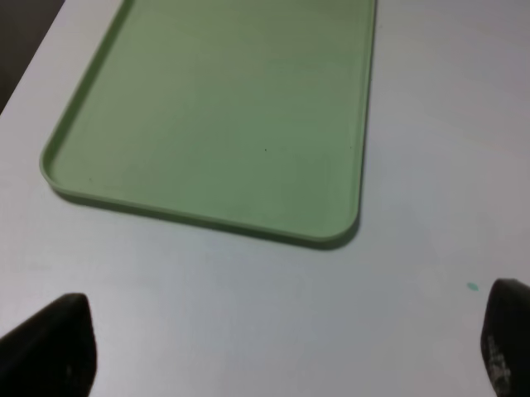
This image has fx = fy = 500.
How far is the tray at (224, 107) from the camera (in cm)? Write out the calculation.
True span ≈ 26.4 cm
Opposite edges: (71, 100), (365, 125)
Span in pixels = √((365 - 71)² + (125 - 100)²) = 295 px
Distance from the camera = focal length · true span / span in pixels = 500 · 26.4 / 295 = 44.7 cm
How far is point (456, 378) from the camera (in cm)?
34.4
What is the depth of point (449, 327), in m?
0.363
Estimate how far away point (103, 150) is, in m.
0.428
